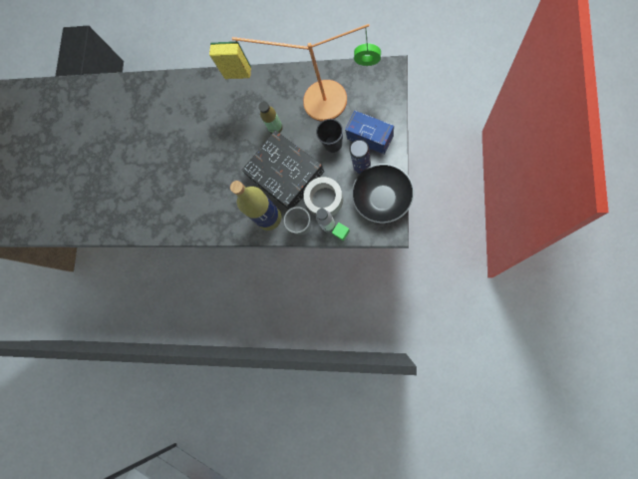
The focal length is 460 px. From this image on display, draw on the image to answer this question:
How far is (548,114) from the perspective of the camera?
3.675 feet

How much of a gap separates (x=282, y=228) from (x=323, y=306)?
636 millimetres

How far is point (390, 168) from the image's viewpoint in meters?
1.31

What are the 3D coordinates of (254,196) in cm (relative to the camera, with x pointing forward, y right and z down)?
(115.8, -16.2, -10.9)

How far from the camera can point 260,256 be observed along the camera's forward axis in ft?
6.52

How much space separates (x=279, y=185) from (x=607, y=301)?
1.34 metres

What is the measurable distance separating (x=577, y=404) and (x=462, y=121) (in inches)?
47.13

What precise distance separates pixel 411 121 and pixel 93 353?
1517 mm

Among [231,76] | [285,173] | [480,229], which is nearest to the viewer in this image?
[231,76]

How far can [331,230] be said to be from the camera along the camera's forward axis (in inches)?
52.30

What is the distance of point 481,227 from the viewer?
1871 millimetres

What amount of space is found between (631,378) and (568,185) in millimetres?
1107

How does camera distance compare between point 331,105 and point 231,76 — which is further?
point 331,105

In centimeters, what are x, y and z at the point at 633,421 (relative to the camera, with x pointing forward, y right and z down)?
(165.2, 113.0, 65.4)

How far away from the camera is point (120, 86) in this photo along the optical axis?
61.18 inches

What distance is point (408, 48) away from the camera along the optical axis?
2080 millimetres

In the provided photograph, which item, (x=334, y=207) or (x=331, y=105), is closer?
(x=334, y=207)

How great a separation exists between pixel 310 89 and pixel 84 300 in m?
1.43

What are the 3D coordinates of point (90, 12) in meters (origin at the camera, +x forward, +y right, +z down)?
(2.397, -1.192, -1.182)

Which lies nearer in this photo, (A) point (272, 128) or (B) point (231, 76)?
(B) point (231, 76)

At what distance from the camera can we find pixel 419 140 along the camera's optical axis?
1.99m

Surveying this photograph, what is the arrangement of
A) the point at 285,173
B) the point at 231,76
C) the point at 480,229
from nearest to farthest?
the point at 231,76
the point at 285,173
the point at 480,229

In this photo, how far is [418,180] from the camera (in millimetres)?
1951
